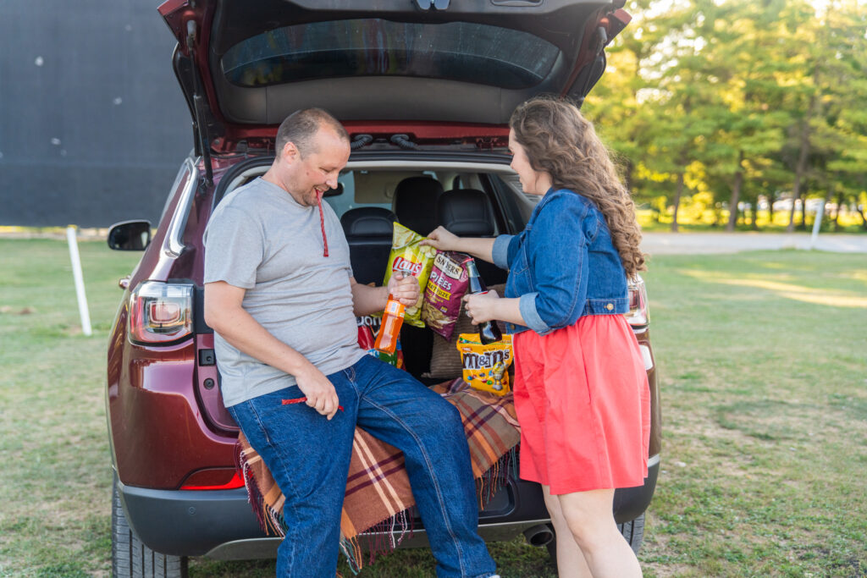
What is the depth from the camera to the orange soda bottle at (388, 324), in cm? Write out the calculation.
Opposite edges: (397, 300), (383, 353)
Real size parallel to the image plane ≈ 18.7 cm
Apparent size = √((397 - 383)² + (353 - 300)²) = 55 px
Focal length ≈ 700 px
Depth = focal length × real size / apparent size = 700 × 18.7 / 55 = 238.0 cm
